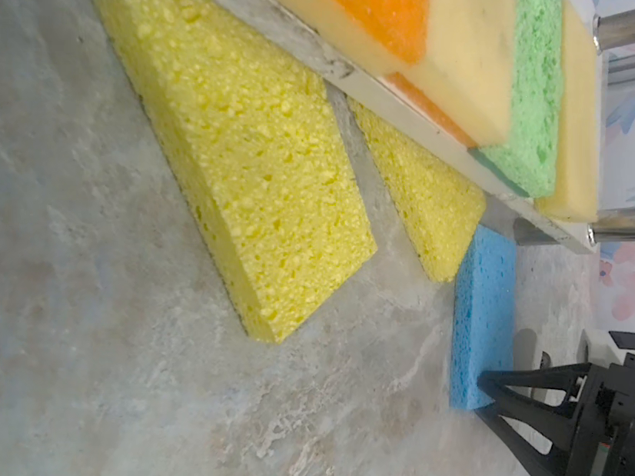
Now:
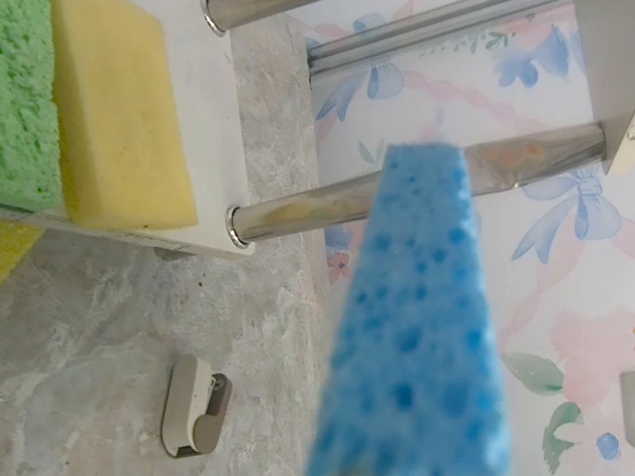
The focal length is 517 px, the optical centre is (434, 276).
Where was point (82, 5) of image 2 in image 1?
[572, 35]
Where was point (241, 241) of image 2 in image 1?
[593, 239]
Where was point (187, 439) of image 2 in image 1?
hidden
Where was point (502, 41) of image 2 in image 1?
out of view
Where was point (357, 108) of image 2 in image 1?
out of view
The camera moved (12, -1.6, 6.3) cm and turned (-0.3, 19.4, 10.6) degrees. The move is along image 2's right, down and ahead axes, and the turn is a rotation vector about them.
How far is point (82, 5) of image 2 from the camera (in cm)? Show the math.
In image 1: (572, 35)
Lens distortion: small, but non-square pixels can throw off triangulation
Estimated depth ~ 24.9 cm
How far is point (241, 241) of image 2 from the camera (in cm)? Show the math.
In image 1: (593, 239)
Lens distortion: small
Without the rotation = (593, 239) rotated by (0.3, -19.4, -10.6) degrees = (405, 226)
Disparity in x = 405 - 241 = 164 px
Pixels from centre = 405 - 434 = -29 px
Depth = (focal length * move right - pixels from centre * move ahead) / disparity = (517 * 12 - (-29) * 6.3) / 164 = (6204 - (-182.7)) / 164 = 6386.7 / 164 = 38.9 cm
